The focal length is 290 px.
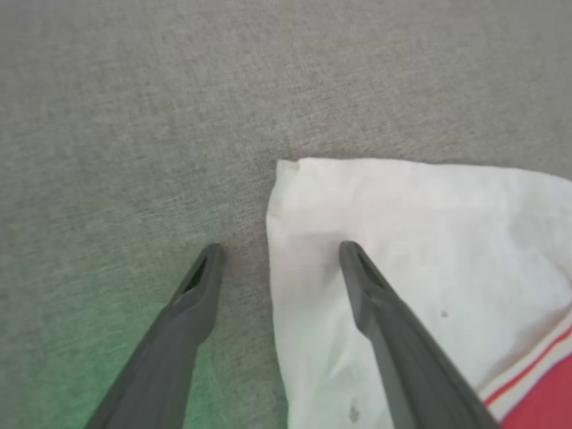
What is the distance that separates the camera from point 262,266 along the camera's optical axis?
0.351 feet

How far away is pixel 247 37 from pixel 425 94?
0.266 feet

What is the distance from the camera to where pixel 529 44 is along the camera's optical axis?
15.5 cm

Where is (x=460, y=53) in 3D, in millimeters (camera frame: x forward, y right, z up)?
(140, 84, 78)

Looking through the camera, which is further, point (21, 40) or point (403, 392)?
point (21, 40)

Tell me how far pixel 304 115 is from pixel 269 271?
6.2 centimetres

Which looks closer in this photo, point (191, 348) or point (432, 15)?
point (191, 348)

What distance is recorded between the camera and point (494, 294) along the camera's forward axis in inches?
4.81

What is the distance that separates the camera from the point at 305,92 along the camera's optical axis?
0.386ft

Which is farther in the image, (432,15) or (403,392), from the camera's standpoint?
(432,15)

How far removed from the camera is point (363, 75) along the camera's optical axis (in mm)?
125

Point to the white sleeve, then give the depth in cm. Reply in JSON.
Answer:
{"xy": [440, 238], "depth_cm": 12.2}

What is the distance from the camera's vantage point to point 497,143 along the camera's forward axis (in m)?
0.140

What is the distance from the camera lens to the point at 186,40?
0.356 feet

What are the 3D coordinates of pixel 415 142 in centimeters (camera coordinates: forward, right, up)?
(12.8, 5.6, 3.2)

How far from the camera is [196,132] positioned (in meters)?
0.106

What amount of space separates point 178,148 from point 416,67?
4.33 inches
